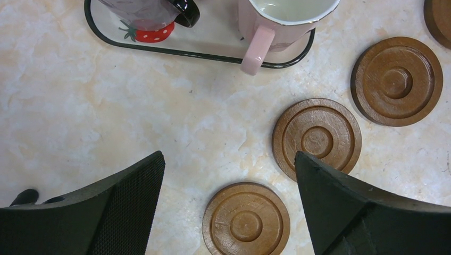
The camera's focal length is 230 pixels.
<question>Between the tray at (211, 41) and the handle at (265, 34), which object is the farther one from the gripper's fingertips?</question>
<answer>tray</answer>
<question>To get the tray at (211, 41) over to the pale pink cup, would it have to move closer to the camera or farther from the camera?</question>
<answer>closer</answer>
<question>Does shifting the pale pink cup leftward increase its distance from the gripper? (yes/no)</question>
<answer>no</answer>
